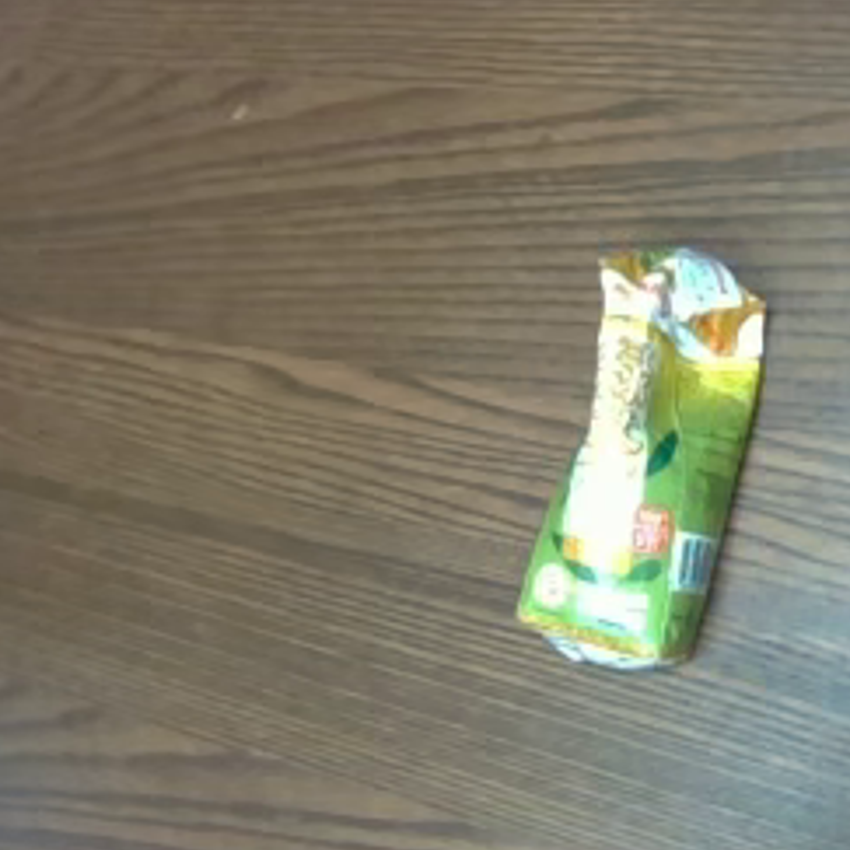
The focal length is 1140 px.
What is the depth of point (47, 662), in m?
0.500
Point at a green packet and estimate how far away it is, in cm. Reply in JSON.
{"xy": [617, 578], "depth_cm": 37.0}
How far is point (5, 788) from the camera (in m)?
0.500
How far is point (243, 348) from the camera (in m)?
0.483
